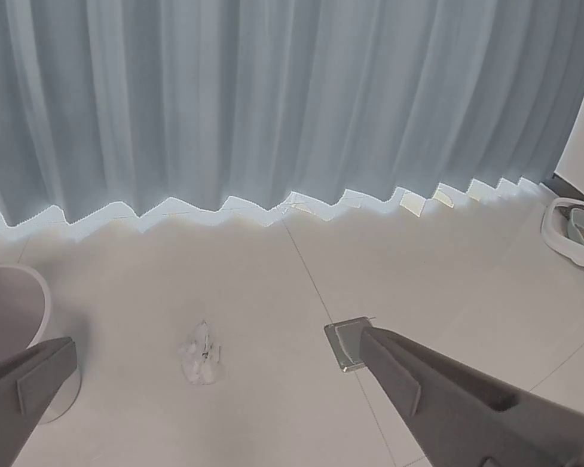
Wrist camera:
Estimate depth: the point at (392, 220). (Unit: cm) That's 106.5 centimeters.
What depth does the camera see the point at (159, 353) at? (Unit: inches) The depth is 23.1 inches.
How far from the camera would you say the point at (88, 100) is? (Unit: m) Close to 0.626 meters.
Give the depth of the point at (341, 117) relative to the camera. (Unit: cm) Approximately 85.8 centimeters.
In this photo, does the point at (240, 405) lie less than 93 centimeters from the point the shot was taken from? Yes.
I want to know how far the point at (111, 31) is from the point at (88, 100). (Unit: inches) Close to 7.9 inches.
